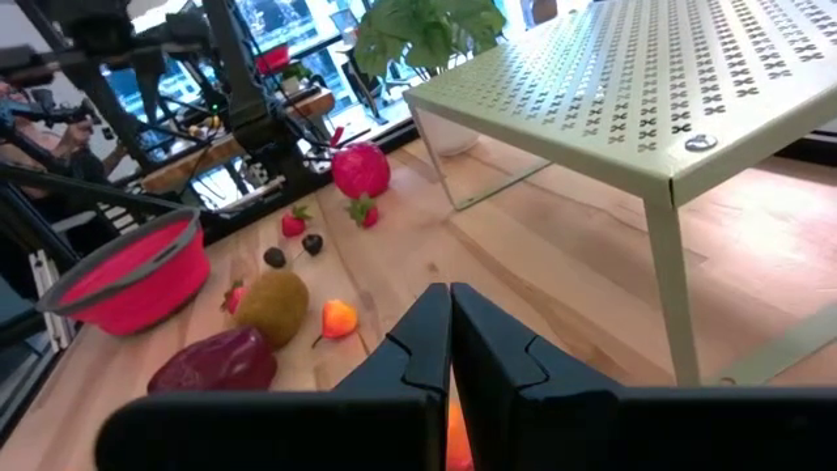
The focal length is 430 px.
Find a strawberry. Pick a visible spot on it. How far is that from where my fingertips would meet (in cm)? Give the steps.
Where the fingertips would meet: pixel (457, 304), depth ~ 10.9 cm
Strawberry: pixel (294, 220), depth ~ 57.4 cm
Ahead = object depth - fingertip depth = 57.4 - 10.9 = 46.5 cm
Right of the fingertips ~ -17.3 cm
Down from the fingertips ~ -3.4 cm
Distance = sqrt(ahead**2 + right**2 + down**2) = sqrt(46.5**2 + (-17.3)**2 + (-3.4)**2) = 49.7 cm
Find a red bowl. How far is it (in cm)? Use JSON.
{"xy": [140, 276], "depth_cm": 44.4}
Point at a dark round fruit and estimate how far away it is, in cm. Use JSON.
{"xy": [275, 255], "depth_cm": 51.2}
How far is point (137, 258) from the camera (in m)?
0.57
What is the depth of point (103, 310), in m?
0.45
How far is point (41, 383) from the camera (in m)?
0.49
